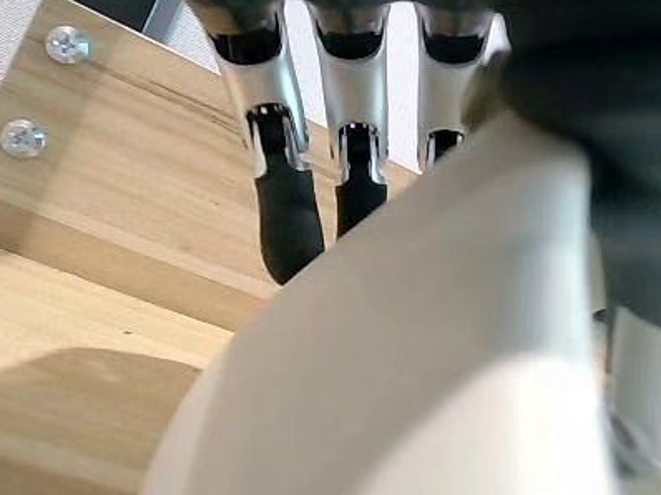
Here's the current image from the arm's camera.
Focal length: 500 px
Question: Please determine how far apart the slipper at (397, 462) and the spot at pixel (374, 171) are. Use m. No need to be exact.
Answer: Approximately 0.11 m.

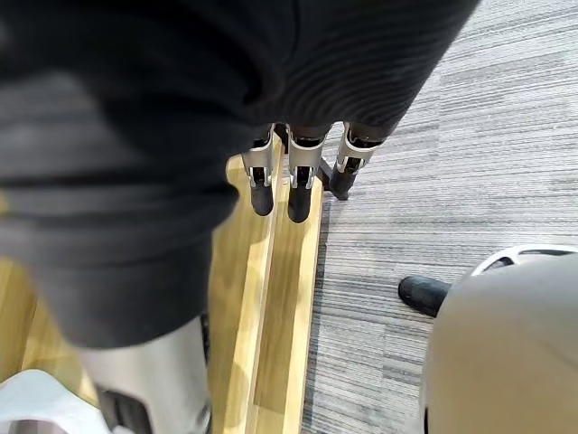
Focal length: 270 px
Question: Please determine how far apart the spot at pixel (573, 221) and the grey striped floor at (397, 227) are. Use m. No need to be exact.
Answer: Approximately 0.26 m.

